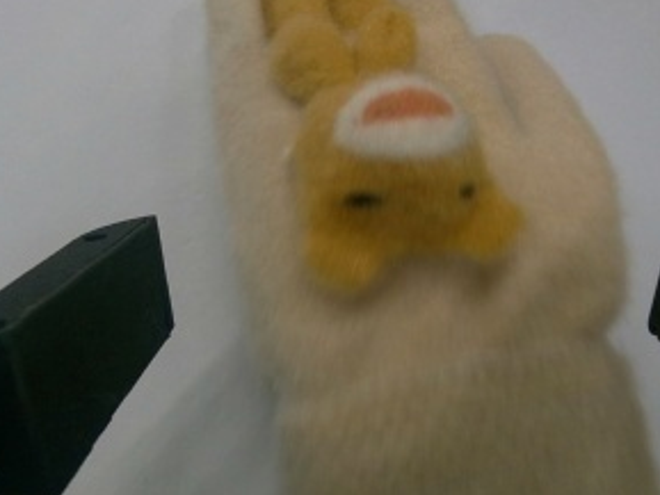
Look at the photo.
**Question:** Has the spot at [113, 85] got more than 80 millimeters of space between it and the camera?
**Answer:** Yes.

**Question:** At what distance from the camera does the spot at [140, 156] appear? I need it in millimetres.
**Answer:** 157

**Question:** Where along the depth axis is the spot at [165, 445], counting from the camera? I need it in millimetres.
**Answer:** 126

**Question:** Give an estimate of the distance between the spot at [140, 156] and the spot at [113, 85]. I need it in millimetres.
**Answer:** 29

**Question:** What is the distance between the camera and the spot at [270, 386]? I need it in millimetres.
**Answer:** 127

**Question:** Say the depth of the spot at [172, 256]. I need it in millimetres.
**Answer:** 145

